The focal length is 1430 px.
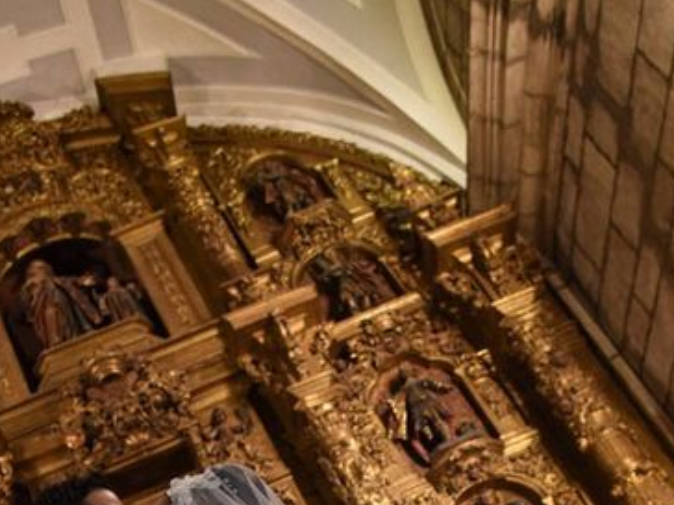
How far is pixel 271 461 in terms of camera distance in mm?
9122

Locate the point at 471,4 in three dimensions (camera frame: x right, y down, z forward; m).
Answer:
(0.84, -1.55, 8.99)

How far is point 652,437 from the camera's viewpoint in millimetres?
8689

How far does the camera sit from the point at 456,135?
1100 cm

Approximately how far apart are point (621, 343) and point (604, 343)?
14 cm

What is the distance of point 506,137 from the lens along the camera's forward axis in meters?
9.45

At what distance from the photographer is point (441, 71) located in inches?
439

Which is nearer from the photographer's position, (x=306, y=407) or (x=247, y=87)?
(x=306, y=407)

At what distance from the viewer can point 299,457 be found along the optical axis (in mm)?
9285

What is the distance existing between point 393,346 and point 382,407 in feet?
1.56

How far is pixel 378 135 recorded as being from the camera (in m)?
11.5

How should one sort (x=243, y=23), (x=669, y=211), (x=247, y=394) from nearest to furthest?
(x=669, y=211) → (x=247, y=394) → (x=243, y=23)

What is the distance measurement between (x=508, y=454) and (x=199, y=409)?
2.09 metres

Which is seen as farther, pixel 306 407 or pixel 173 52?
pixel 173 52

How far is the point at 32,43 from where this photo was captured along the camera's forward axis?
1156 centimetres

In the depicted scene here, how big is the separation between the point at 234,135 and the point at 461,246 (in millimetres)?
2780

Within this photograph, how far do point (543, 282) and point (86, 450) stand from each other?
10.5 feet

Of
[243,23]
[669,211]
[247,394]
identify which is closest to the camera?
[669,211]

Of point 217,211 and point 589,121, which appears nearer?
point 589,121

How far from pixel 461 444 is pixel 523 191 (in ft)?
6.00

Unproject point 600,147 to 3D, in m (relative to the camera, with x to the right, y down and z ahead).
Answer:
(1.58, -0.63, 8.60)

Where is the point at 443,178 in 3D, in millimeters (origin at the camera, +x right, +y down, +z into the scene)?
(816, -568, 11001)

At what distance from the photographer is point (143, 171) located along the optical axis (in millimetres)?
11434
